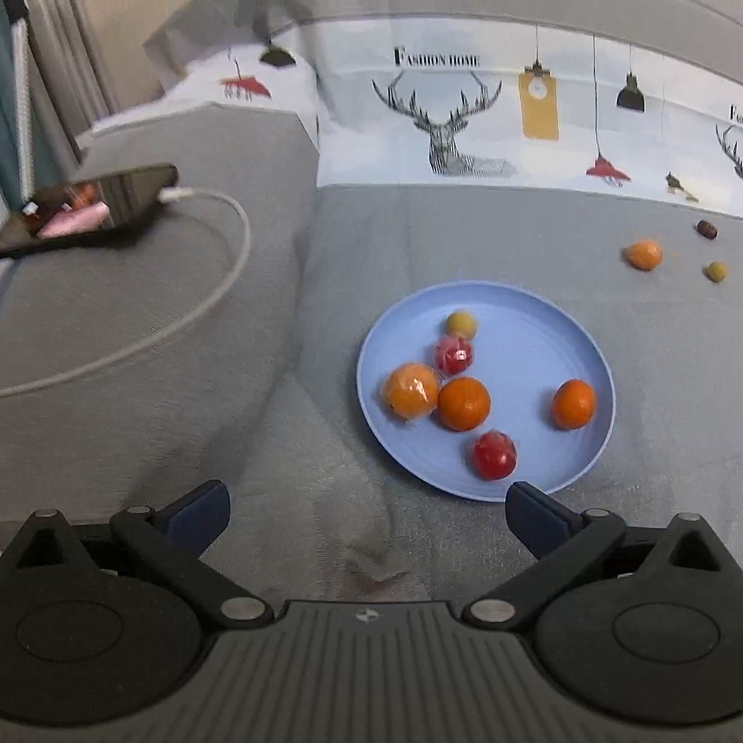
**the bare orange @ (463, 403) how wide**
3.9 centimetres

**What's the depth to the plastic-wrapped orange @ (410, 392)?**
28.9 centimetres

**whats closer to the camera the bare orange @ (463, 403) or the small yellow-green round fruit @ (462, 324)**
the bare orange

**Estimate, in the real 3D scene, the distance from the plastic-wrapped orange @ (410, 392) to the wrapped red fruit @ (453, 355).**
5.2 centimetres

